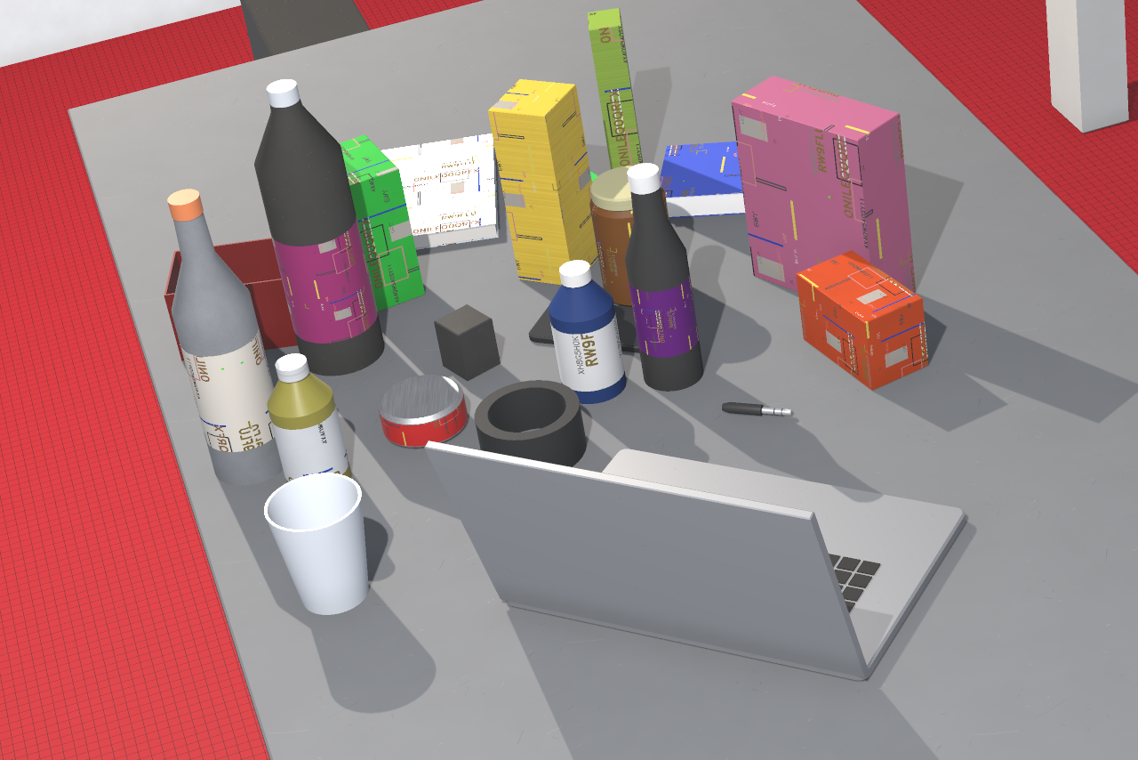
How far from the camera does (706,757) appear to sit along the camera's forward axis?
2.122 metres

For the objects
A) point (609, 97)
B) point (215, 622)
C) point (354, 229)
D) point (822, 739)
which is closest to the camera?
point (822, 739)

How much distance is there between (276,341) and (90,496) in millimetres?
1640

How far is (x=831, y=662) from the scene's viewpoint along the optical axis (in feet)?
7.114

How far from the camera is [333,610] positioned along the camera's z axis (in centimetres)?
235.5

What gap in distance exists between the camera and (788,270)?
106.07 inches

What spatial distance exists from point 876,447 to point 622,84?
0.604 metres

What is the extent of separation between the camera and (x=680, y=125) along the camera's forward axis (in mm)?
3048

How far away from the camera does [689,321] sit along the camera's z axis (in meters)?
2.551

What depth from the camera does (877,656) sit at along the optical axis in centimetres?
218.2

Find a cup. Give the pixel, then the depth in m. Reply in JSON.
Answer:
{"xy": [322, 540], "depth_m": 2.300}

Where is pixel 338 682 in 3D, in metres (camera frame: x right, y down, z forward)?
(-0.200, 0.262, 2.275)

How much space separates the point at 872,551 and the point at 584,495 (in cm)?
31.2

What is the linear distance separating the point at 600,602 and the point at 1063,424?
49.1cm

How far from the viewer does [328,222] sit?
260.7cm

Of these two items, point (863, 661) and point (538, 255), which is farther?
point (538, 255)

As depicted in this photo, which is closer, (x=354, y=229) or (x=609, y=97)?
(x=354, y=229)

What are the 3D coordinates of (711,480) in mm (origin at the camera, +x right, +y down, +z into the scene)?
(132, 92, 2424)
